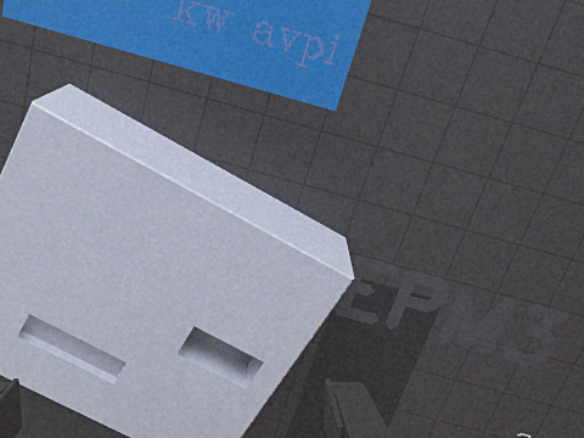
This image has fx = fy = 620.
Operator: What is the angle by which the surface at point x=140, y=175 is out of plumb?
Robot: 90 degrees
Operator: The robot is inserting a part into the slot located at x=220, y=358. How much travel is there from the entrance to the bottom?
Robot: 11 millimeters
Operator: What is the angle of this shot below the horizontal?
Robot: 69 degrees
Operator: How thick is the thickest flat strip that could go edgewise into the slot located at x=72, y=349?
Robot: 8 millimeters
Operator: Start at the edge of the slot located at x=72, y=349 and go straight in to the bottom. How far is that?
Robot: 3 millimeters
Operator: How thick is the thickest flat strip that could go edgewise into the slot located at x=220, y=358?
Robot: 10 millimeters
